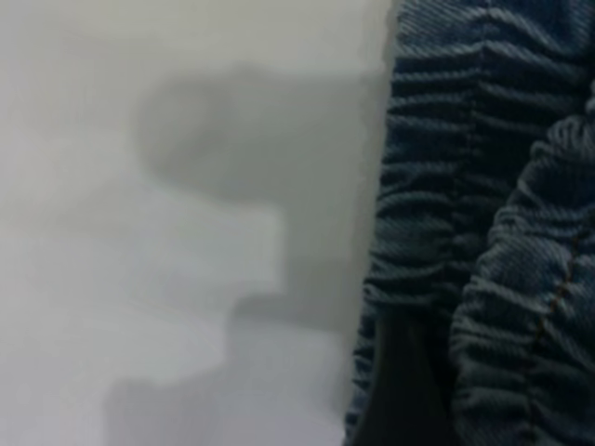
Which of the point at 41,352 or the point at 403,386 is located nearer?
the point at 403,386

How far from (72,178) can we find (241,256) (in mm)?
43

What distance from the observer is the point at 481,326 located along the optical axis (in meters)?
0.118

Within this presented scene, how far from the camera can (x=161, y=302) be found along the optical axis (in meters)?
0.137

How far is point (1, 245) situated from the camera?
13.5 centimetres

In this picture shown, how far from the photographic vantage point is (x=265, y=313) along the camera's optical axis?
0.140m

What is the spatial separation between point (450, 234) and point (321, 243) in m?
0.031

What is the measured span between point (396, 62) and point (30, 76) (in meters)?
0.084

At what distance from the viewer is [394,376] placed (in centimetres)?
9.9

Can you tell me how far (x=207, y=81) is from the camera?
0.442 ft

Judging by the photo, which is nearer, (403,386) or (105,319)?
(403,386)

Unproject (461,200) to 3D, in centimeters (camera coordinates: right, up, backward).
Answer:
(3.5, 0.6, -12.7)

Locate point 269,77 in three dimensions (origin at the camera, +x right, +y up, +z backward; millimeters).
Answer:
(-8, 36, -136)

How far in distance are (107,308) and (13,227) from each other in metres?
0.029

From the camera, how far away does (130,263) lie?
13.6 centimetres

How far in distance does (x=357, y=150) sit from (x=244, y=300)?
0.151 ft

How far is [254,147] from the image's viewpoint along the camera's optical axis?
0.137 meters

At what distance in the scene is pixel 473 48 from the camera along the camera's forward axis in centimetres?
12.6

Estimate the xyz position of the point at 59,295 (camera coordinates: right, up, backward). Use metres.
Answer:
(-0.058, -0.016, -0.136)

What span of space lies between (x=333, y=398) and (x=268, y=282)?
0.111ft
